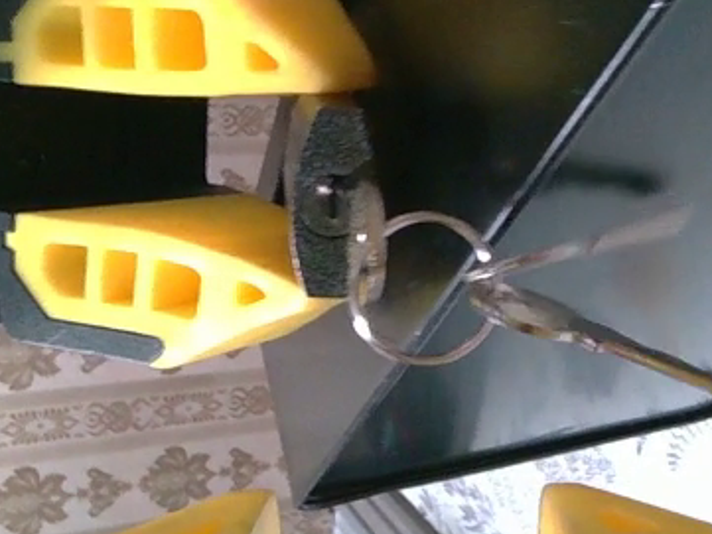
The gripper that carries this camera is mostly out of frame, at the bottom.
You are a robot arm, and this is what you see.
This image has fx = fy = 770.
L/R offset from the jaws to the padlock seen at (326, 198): Left: 1.2 centimetres
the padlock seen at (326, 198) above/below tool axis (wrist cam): Up: 2.5 centimetres
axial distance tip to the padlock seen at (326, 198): 4.2 centimetres
